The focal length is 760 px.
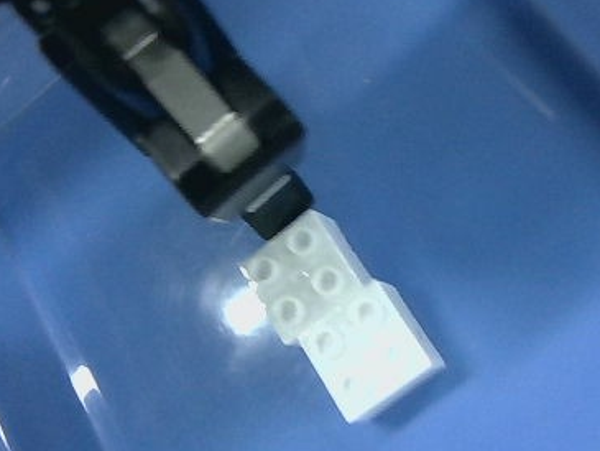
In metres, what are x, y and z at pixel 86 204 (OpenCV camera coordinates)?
(-0.084, -0.008, 0.310)

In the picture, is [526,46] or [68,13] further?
[526,46]

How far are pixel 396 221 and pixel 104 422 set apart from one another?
0.431 feet

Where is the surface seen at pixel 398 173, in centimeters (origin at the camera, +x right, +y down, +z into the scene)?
(3.4, -1.8, 25.8)

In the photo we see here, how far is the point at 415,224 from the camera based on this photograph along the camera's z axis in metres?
0.252

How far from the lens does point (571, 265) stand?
0.750 feet

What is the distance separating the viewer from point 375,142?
0.263 metres

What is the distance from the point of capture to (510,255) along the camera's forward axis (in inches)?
9.33

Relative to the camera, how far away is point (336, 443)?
0.250 m

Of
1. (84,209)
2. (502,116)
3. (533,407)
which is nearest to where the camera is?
(533,407)

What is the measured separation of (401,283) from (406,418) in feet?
0.142

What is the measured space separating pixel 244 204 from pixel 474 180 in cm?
10.6

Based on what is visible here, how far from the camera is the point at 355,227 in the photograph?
26.1 centimetres

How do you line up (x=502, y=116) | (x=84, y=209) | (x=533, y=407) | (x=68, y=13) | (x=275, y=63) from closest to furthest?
(x=68, y=13)
(x=533, y=407)
(x=502, y=116)
(x=275, y=63)
(x=84, y=209)

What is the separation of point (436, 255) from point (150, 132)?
12.3 centimetres

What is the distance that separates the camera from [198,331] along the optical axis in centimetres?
27.9

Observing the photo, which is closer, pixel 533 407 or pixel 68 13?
pixel 68 13

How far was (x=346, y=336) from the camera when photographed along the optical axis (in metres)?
0.235

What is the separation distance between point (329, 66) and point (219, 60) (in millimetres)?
129

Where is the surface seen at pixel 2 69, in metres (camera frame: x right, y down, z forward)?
(-0.119, -0.063, 0.317)

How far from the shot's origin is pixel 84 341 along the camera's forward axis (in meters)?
0.298

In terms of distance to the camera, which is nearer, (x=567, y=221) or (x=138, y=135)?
(x=138, y=135)

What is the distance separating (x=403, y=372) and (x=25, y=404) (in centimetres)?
14.1
